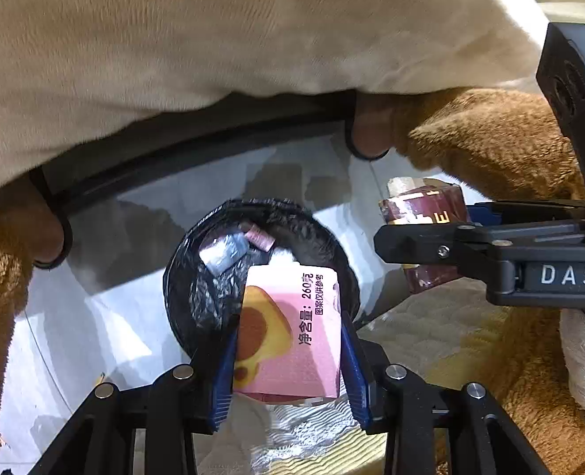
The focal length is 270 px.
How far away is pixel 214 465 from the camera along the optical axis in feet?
0.543

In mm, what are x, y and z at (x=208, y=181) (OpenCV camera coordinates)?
(-146, -99, 455)

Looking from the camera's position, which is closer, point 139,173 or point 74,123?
point 74,123

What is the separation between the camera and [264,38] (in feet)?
0.403

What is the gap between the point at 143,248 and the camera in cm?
41.1

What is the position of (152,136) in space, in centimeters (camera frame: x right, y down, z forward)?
(-21.3, -15.9, 36.2)

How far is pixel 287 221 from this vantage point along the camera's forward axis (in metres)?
0.375

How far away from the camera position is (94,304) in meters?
0.371

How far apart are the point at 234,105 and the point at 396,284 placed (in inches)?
18.76

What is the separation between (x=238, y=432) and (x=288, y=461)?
7.2cm

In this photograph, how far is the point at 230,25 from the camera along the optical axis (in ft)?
0.339

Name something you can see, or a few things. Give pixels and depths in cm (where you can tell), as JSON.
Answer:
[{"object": "red packet", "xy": [426, 209], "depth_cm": 12.1}, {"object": "black bag", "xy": [189, 286]}, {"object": "brown plush blanket", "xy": [489, 145], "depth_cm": 21.9}, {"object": "pink snack box", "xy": [290, 335], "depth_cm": 9.8}, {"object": "cream cushion", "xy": [202, 48], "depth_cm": 11.4}]

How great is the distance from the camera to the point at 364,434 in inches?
7.25

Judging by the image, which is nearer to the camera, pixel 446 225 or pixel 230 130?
pixel 446 225

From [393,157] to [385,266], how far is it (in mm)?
254

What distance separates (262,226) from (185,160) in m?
0.193

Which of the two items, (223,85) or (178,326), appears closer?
(223,85)

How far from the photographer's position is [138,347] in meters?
0.389
